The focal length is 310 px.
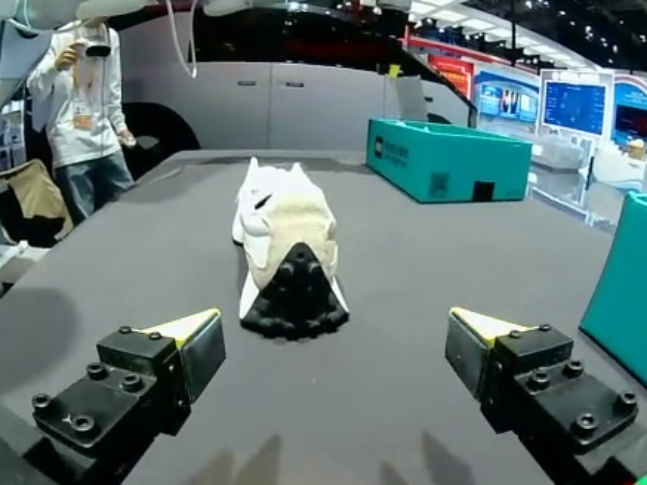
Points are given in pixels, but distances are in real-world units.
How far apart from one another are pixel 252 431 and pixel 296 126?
2675 millimetres

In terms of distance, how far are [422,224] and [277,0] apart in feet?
2.327

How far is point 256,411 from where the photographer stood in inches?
7.14

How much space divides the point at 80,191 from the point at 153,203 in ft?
3.521

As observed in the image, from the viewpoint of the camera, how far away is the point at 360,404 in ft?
0.626

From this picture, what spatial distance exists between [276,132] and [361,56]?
106.7 centimetres

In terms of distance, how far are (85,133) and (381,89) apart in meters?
2.409

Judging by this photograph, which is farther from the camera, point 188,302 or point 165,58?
point 165,58

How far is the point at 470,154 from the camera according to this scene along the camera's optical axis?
1.827ft

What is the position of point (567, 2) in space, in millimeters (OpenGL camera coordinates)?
(4705, 4404, -3225)

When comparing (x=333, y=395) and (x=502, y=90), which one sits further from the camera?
(x=502, y=90)

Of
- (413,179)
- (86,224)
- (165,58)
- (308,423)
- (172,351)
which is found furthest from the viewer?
(165,58)

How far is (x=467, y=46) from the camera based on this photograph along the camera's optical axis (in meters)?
5.399

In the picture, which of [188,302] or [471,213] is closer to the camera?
[188,302]

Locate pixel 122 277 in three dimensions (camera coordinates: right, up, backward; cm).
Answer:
(-22.7, -4.6, -30.3)

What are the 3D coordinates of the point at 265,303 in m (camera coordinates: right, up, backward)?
(-0.045, -0.048, -0.240)

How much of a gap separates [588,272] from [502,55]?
7532mm

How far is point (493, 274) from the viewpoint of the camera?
34.3 cm

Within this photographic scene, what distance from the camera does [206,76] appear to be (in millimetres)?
2263

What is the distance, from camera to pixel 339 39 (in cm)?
240.0

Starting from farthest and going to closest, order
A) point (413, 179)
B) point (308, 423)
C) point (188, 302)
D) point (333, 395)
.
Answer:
point (413, 179) → point (188, 302) → point (333, 395) → point (308, 423)

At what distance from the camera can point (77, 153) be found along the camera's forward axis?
1.038 meters

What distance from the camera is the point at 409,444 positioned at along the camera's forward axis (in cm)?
15.8
